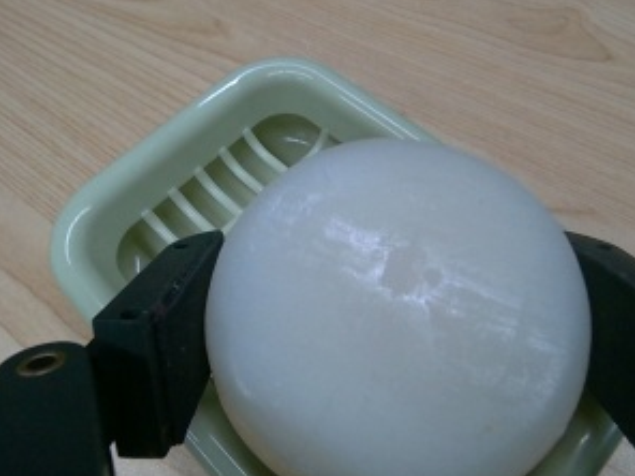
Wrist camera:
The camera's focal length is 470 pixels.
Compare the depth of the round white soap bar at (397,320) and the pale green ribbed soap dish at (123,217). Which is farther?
That would be the pale green ribbed soap dish.
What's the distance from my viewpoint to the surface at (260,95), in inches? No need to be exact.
Roughly 5in from the viewpoint.
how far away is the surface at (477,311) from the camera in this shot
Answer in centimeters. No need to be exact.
7cm.
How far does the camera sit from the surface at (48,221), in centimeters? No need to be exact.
15cm.
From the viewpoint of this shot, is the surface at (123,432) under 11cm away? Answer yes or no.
Yes
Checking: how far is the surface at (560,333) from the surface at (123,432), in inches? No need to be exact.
approx 3in
